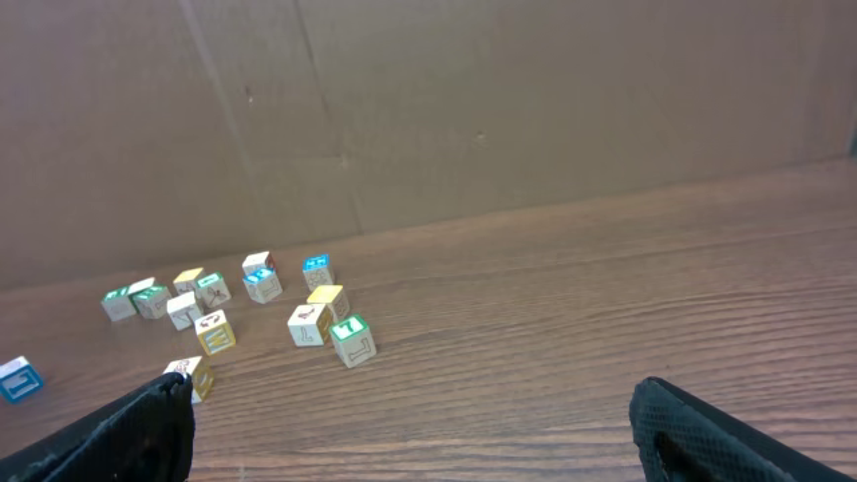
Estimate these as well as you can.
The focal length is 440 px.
The teal-sided cube at (350, 332) measures 1.3 inches across.
Along the camera's viewing axis, the pale wooden cube at (311, 319) is 16.5 inches out.
Of the white cube at (260, 281) and the teal-sided cube at (350, 332), the one in front from the camera's view is the teal-sided cube.
